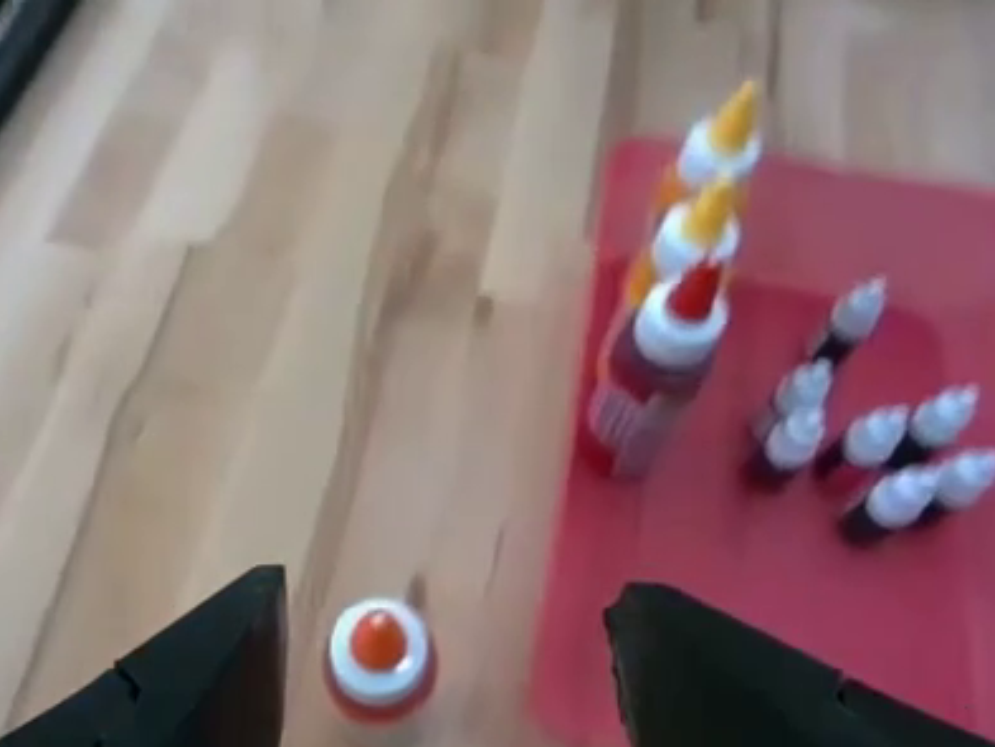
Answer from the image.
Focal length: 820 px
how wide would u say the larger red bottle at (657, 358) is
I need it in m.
0.036 m
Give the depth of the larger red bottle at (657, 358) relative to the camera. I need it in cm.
28.0 cm
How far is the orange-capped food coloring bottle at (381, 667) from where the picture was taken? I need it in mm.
241 mm
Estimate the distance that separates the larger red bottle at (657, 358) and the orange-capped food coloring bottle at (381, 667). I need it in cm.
14.0 cm
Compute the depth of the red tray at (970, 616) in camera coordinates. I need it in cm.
32.8 cm
